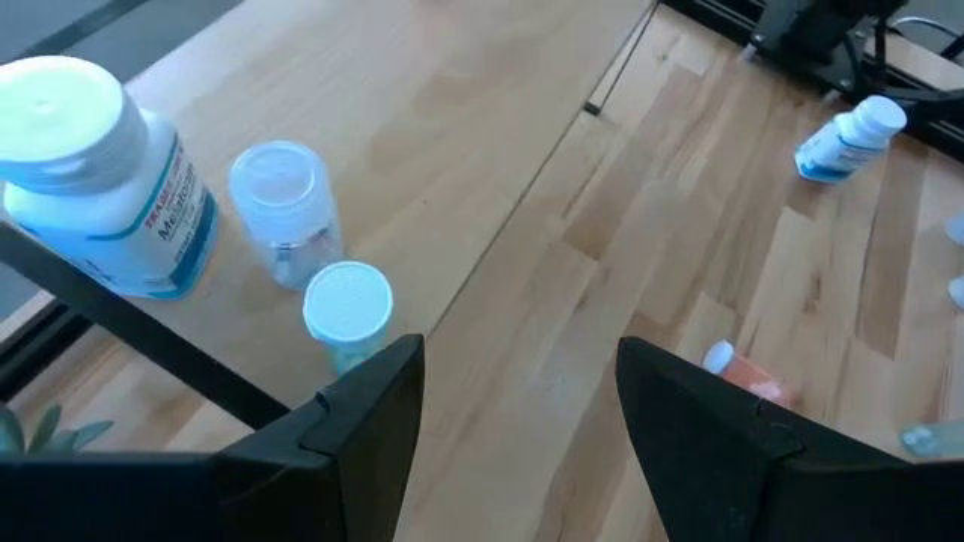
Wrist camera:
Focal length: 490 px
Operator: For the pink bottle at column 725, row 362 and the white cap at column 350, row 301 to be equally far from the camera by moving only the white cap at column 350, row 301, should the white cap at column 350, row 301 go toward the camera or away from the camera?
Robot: away from the camera
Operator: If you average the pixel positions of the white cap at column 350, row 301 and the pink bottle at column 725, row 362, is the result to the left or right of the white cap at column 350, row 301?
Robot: right
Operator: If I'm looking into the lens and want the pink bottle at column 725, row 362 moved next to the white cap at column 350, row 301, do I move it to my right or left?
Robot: right
